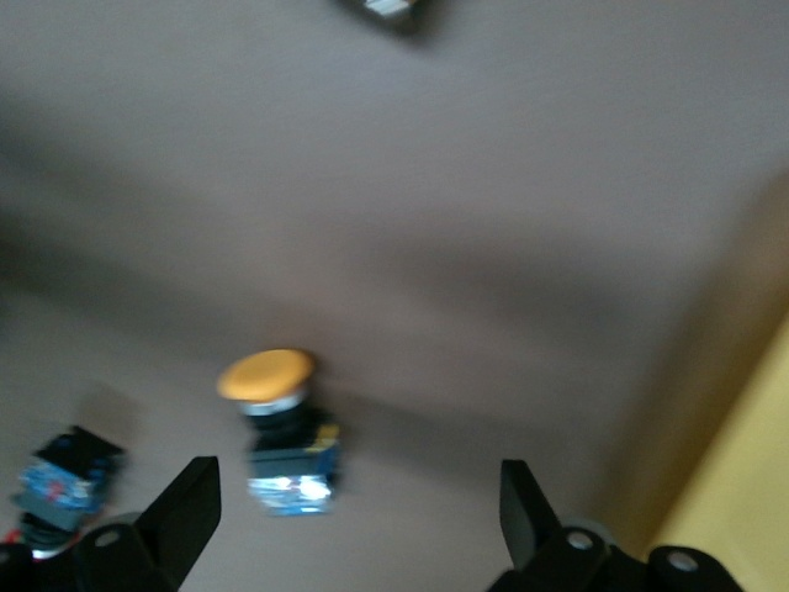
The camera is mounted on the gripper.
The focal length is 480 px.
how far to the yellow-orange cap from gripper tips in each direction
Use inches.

left: 1.9 inches, up: 0.7 inches, forward: 2.1 inches

